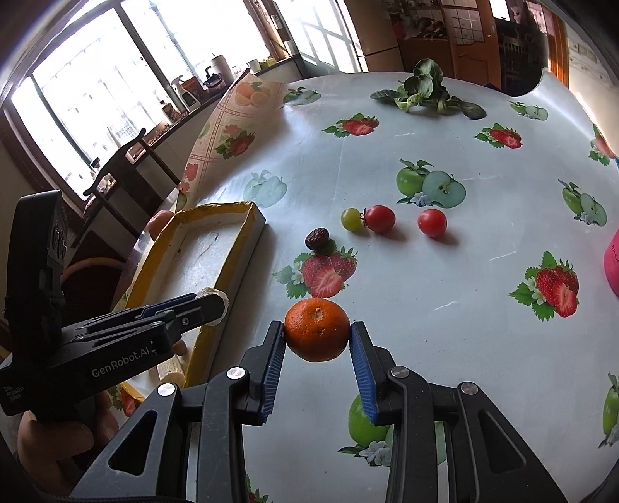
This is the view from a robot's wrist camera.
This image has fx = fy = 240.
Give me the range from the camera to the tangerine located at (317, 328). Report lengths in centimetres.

Around 11.3 centimetres.

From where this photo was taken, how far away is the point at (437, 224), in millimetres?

It's roughly 217 millimetres from the lens.

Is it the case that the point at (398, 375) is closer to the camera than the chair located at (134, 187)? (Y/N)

Y

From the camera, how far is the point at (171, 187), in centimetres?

Depth: 109.8 centimetres.

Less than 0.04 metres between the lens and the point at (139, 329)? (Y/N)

N

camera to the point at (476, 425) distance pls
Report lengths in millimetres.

The camera is 48 millimetres from the point at (476, 425).

